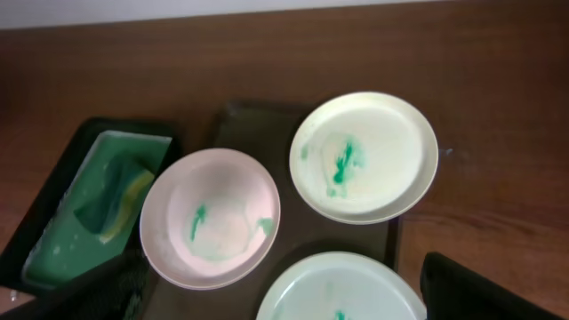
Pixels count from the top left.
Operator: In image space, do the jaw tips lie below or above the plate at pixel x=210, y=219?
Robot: Below.
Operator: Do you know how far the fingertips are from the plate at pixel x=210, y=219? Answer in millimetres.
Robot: Around 323 millimetres.
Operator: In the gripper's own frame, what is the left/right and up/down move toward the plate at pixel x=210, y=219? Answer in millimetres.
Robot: Left 101 millimetres and down 170 millimetres.
